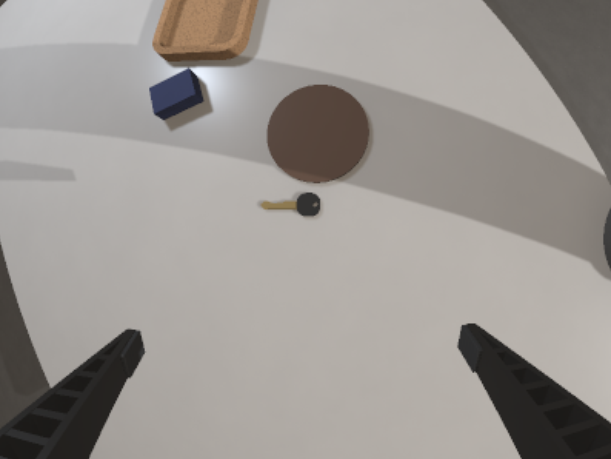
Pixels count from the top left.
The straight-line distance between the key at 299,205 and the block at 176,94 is 154 mm.
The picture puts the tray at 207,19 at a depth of 352 mm.
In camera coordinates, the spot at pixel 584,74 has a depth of 941 mm.
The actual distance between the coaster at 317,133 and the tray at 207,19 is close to 176 mm.
